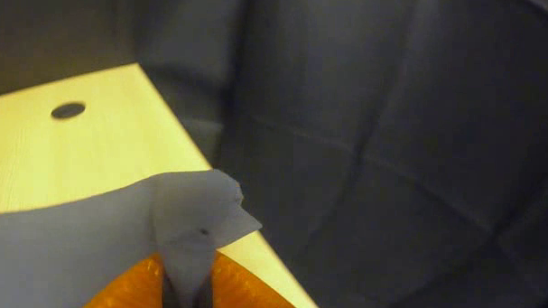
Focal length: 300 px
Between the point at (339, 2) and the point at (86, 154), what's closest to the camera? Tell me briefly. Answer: The point at (86, 154) is closest.
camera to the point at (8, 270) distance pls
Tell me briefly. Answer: 4.7 in from the camera.
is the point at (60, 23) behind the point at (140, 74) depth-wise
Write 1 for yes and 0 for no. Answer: 0
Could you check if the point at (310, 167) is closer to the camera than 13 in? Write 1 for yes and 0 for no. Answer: 0
